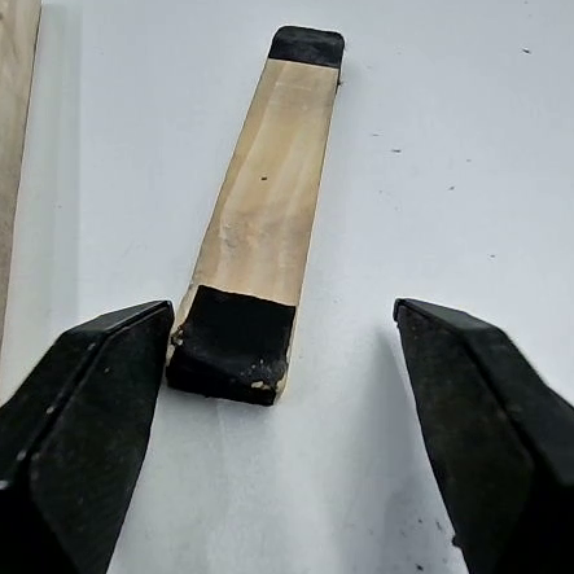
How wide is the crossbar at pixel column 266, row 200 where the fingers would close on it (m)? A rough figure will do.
It measures about 0.03 m.
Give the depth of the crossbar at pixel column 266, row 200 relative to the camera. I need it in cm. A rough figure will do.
That's 11 cm.
